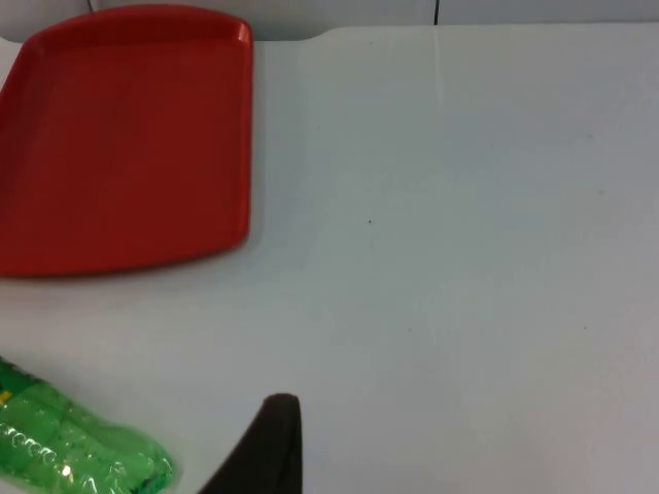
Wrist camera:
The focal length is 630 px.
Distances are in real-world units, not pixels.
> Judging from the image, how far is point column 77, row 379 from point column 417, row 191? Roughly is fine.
About 31 cm, straight-line.
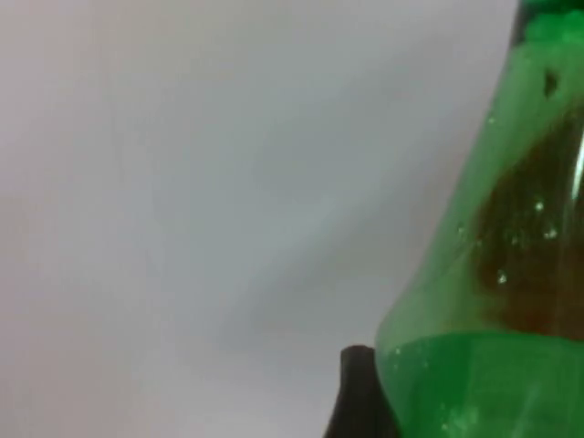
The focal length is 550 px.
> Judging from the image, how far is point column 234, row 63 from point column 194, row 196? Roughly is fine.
About 6 cm, straight-line.
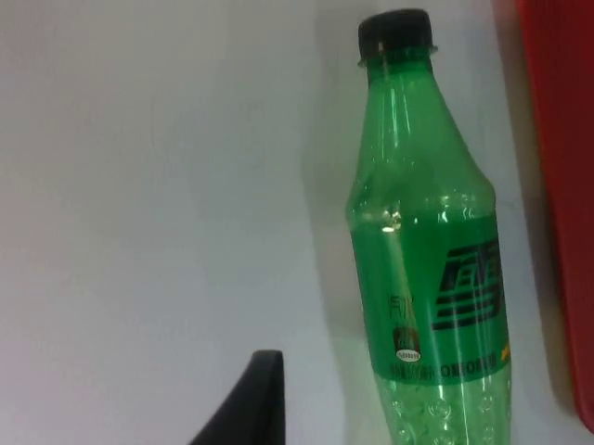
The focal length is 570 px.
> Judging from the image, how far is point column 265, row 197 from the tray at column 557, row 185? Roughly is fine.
About 14 cm, straight-line.
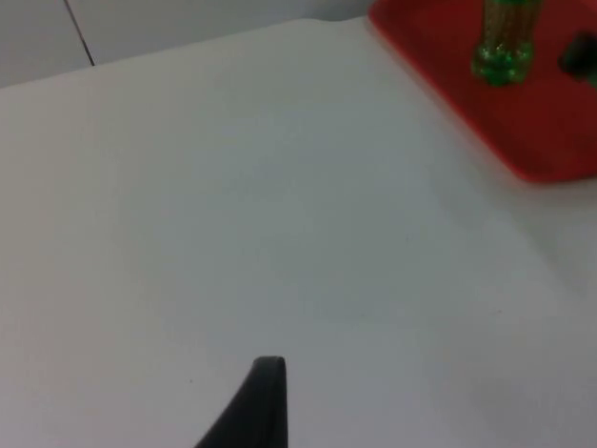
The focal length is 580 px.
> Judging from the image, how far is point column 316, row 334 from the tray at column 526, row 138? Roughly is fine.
About 29 cm, straight-line.
